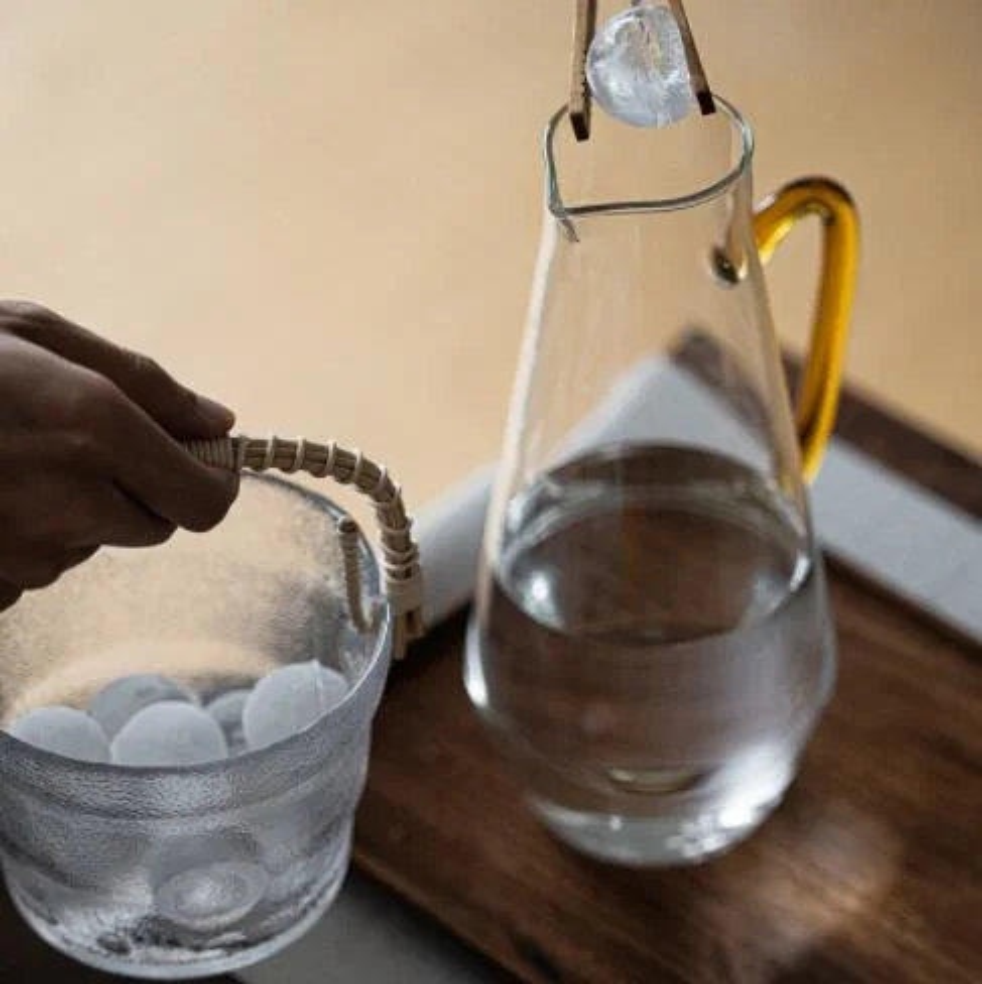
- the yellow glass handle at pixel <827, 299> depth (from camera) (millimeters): 1149
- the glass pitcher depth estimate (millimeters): 1144
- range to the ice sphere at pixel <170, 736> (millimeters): 1095
